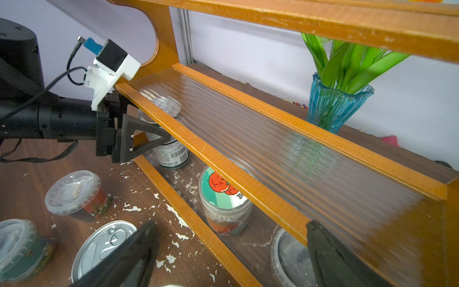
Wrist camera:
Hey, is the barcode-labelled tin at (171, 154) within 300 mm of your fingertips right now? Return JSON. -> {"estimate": true}
